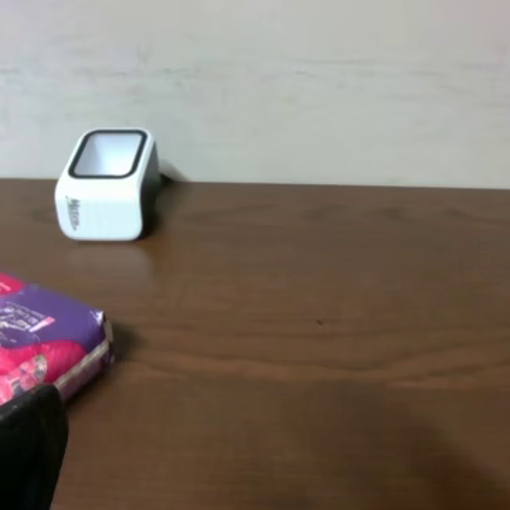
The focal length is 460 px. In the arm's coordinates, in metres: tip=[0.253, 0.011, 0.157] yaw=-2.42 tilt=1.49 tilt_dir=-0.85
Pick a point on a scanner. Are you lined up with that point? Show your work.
Scanner: pixel (105, 184)
Where the gripper would land if lowered straight down: below the image
Offset right in the image ≈ -0.188 m
Offset up in the image ≈ 0.368 m
Image right, in the arm's axes = (cos(yaw), sin(yaw)) = (cos(-2.42), sin(-2.42)) = (-0.751, -0.661)
Image up, in the arm's axes = (-sin(yaw), cos(yaw)) = (0.661, -0.751)
Move = offset right * image right + offset up * image up = -0.188 * (-0.751, -0.661) + 0.368 * (0.661, -0.751) = (0.384, -0.152) m
Target = tip + move = (0.253, 0.011) + (0.384, -0.152) = (0.637, -0.141) m
Distance to move = sqrt(0.384^2 + (-0.152)^2) = 0.413 m
Lined up (within 0.02 m)? 0.413 >= 0.02, so no
